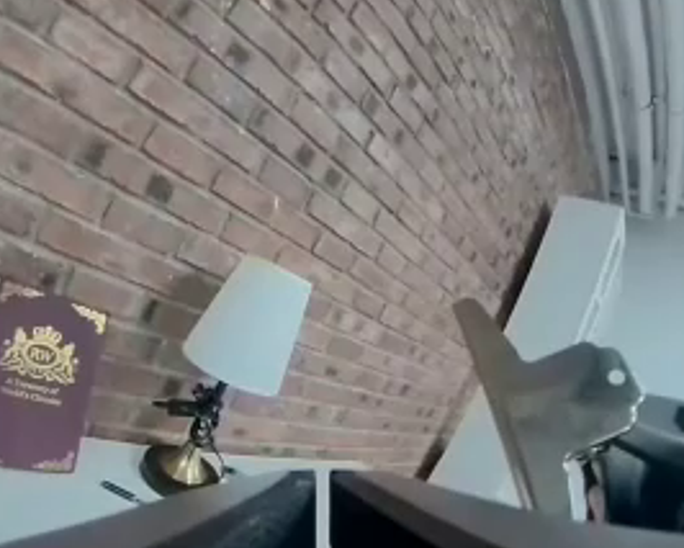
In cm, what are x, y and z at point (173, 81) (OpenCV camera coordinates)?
(-23.3, -27.3, 47.9)

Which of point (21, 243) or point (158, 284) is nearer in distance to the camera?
point (21, 243)

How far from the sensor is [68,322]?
42.4cm

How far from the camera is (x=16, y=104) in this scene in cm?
35.3

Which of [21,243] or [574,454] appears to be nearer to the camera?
[574,454]

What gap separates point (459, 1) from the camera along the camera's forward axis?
2.740ft

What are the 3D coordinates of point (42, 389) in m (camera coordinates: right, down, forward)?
(-0.364, 0.144, 0.385)

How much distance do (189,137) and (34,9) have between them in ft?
0.883

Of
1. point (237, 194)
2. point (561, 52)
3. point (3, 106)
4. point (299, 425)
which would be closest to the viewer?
point (3, 106)

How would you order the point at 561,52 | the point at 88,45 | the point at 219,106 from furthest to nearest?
the point at 561,52 → the point at 219,106 → the point at 88,45

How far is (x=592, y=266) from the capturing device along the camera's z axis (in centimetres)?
129.8

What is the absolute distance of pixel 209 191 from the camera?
56.9 centimetres

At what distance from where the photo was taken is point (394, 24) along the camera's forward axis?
72.1 centimetres

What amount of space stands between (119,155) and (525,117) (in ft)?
4.139

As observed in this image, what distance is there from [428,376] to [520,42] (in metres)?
1.126

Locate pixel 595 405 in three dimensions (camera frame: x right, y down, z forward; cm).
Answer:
(13.7, 7.0, 18.5)

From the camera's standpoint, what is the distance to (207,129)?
53.5 cm

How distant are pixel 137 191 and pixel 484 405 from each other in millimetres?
1332

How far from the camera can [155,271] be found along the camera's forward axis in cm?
54.4

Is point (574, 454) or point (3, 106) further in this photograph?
point (3, 106)

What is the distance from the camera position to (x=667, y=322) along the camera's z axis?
6.230 ft

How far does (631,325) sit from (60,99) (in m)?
2.673

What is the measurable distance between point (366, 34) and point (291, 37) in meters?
0.180
